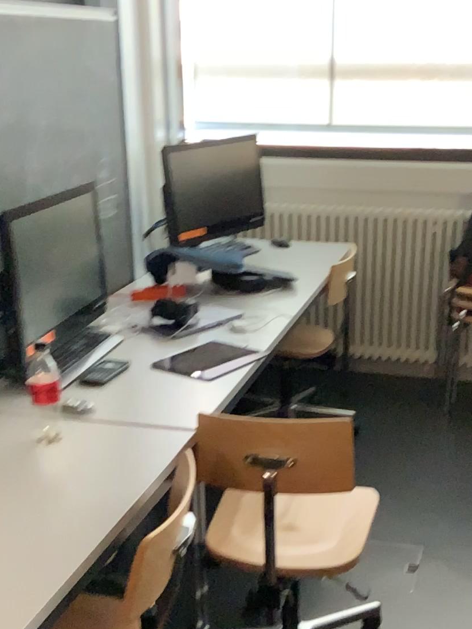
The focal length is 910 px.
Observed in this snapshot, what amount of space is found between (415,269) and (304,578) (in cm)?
242

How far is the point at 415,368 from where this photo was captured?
14.6 feet

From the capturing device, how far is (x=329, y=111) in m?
4.54

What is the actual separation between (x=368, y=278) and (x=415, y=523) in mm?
1610

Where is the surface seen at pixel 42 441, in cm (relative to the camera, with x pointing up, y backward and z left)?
(-28, -201, 42)

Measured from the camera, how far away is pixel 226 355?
258cm

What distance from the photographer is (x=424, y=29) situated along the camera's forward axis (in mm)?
4318

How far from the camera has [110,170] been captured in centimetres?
323

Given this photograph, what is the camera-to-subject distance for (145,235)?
11.7 ft

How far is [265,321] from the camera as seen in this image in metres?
2.89

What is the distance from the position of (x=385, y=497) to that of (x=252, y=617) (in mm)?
929

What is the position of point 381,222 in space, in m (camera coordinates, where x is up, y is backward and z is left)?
(0.44, -4.37, -0.69)

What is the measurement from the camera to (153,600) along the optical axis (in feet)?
7.88

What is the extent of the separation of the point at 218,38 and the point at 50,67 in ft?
6.31

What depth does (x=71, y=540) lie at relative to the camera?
1.61 metres

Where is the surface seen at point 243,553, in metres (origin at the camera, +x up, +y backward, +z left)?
(-0.58, -2.19, -0.02)

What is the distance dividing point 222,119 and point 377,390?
1.52 m
